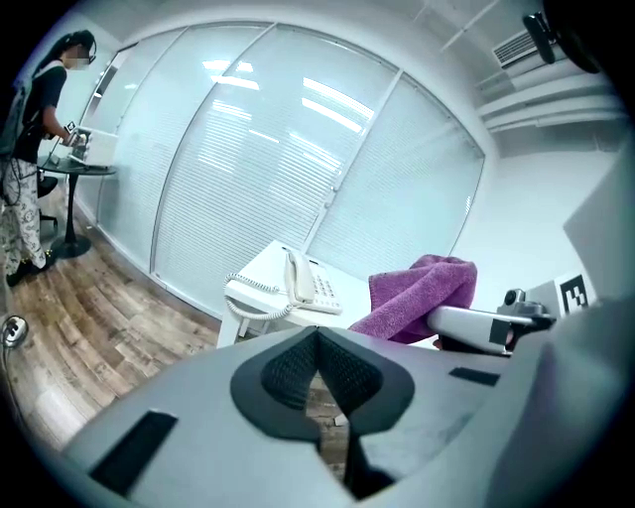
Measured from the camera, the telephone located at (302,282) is 15 in away.
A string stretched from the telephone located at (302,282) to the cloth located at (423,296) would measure 12 in.
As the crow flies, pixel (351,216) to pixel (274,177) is 20 in.
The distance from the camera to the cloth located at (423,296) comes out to 4 in.
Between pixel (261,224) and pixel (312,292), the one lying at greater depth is pixel (261,224).
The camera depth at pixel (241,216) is 33 in.
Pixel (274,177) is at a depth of 31 in.
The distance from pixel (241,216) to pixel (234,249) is 8 in.
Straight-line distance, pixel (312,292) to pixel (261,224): 25 in.
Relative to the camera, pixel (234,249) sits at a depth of 35 in.
